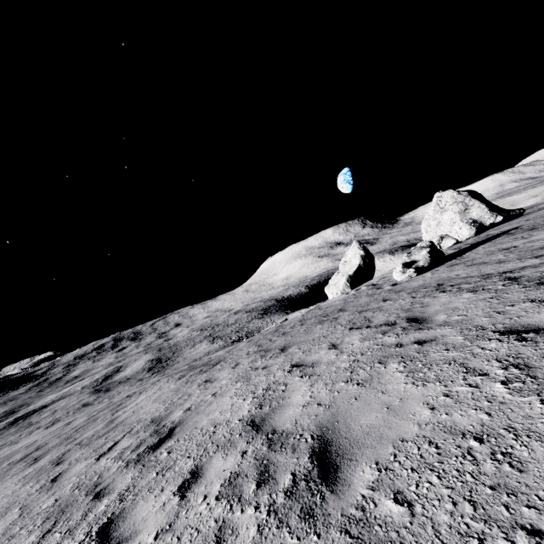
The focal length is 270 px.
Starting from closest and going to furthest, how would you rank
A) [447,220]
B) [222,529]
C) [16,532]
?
1. [222,529]
2. [16,532]
3. [447,220]

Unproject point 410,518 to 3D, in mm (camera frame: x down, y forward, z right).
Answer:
(1700, 1879, 960)

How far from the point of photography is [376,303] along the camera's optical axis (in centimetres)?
1005

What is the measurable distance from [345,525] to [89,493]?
15.4 feet

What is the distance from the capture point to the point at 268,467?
10.2ft

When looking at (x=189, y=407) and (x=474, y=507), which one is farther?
(x=189, y=407)

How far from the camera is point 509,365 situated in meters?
3.03

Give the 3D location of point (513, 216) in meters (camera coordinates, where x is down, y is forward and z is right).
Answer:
(-5.17, 25.25, 22.45)

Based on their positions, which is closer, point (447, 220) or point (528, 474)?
point (528, 474)

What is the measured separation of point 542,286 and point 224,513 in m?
6.06

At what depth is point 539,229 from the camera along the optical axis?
10648mm

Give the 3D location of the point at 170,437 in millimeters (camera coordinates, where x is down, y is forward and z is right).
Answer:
(3314, 5453, -2036)

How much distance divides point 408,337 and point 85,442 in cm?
946

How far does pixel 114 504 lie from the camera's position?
3807 millimetres

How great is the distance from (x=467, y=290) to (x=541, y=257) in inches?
86.2

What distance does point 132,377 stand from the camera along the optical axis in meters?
77.2

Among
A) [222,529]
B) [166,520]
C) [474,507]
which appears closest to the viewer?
[474,507]

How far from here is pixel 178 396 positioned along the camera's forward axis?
873 cm

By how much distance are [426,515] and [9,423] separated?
105780 millimetres

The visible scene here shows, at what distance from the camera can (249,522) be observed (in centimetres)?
244

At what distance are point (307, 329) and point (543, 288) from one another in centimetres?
693

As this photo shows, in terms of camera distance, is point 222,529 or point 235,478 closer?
point 222,529

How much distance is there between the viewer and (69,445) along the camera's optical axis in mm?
8516
